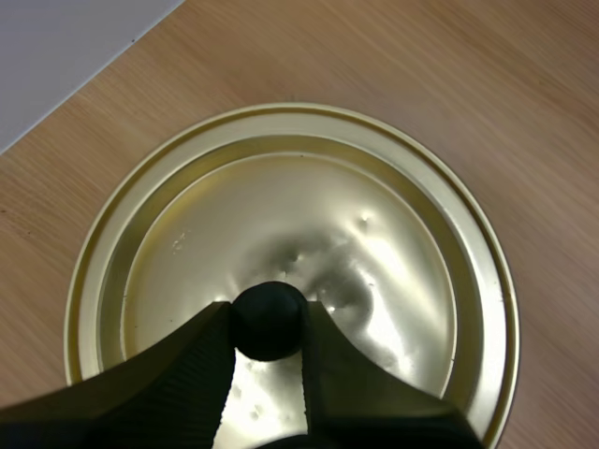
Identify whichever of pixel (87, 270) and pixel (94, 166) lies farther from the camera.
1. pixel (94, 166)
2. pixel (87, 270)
1. pixel (94, 166)
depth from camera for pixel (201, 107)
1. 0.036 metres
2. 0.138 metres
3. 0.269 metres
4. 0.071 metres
3. 0.269 metres
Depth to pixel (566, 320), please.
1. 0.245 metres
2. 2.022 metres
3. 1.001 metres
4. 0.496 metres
1. 0.245 metres
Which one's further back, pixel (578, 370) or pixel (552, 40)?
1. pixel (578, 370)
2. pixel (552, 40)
2. pixel (552, 40)
